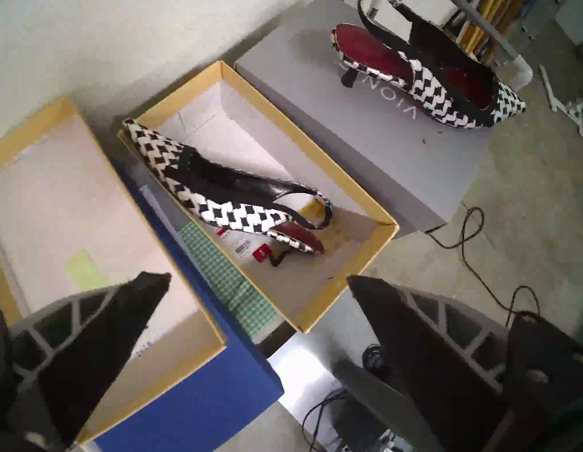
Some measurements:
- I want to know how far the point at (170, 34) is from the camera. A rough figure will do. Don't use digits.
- twenty-seven centimetres
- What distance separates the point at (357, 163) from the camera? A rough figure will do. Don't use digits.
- twenty-nine centimetres
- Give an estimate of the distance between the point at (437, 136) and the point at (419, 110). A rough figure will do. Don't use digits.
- four centimetres
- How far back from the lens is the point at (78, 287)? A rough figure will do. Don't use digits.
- twenty-two centimetres
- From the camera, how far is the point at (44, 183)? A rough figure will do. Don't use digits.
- twenty-four centimetres
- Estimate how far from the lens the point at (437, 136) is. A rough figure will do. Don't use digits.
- thirty centimetres
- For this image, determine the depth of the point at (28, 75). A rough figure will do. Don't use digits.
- eighteen centimetres
